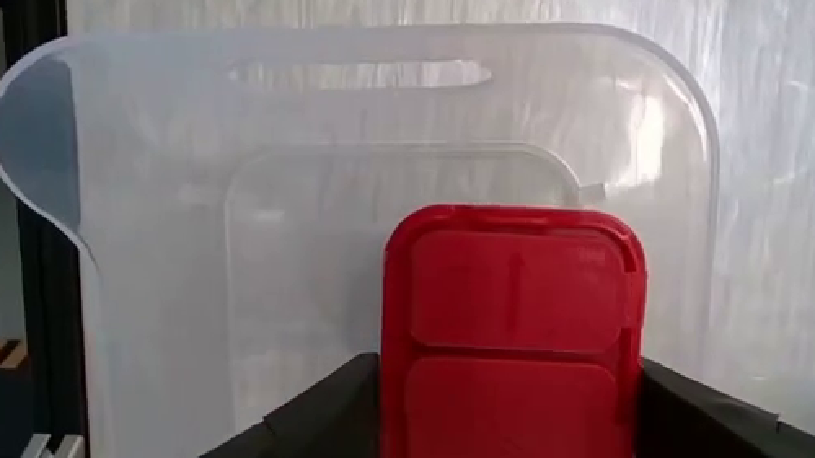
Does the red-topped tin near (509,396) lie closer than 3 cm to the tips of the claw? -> Yes
